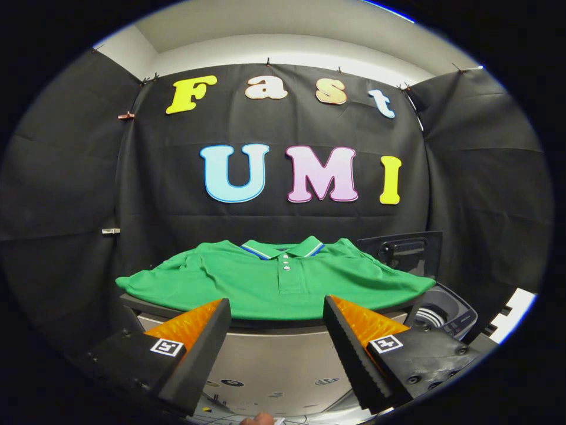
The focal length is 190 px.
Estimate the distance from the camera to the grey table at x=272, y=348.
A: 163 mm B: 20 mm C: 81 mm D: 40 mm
A: 163 mm
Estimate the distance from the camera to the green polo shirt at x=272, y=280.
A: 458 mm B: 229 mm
B: 229 mm
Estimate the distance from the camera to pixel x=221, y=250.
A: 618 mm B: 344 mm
B: 344 mm
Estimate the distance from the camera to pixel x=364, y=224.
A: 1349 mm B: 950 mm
B: 950 mm
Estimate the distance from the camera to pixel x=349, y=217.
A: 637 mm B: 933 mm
B: 933 mm
